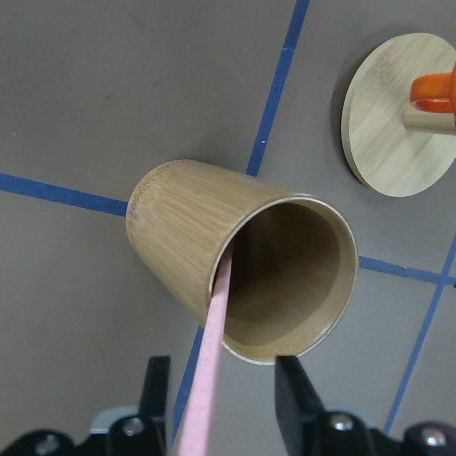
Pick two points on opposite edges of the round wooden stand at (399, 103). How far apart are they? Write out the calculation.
Real size ≈ 12.6 cm
Edge pixels: (397, 36), (402, 197)
Size in the image = sqrt((402 - 397)^2 + (197 - 36)^2) = 161 px
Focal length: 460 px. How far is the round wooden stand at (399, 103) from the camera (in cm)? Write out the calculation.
Distance = focal length * real size / size in the image = 460 * 12.6 / 161 = 36.0 cm
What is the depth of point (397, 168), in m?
0.372
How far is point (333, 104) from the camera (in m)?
0.349
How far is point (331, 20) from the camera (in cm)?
33.1
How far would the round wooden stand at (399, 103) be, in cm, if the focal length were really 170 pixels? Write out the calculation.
Distance = focal length * real size / size in the image = 170 * 12.6 / 161 = 13.3 cm
